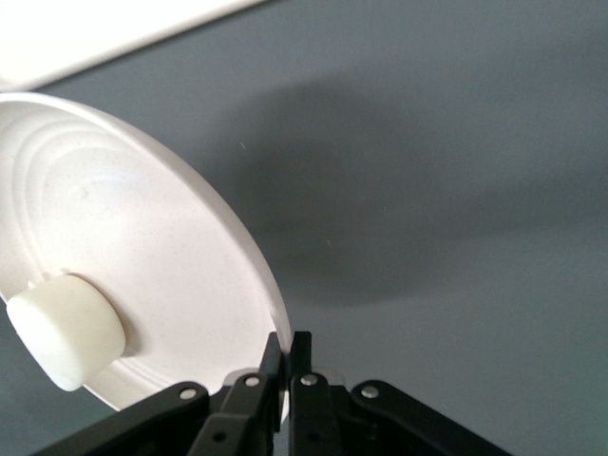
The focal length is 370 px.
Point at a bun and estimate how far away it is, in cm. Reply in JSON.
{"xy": [67, 331], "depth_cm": 17.5}
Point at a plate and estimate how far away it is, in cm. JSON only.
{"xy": [142, 210], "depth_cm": 15.7}
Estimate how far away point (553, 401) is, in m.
0.385
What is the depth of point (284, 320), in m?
0.144
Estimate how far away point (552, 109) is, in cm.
25.2
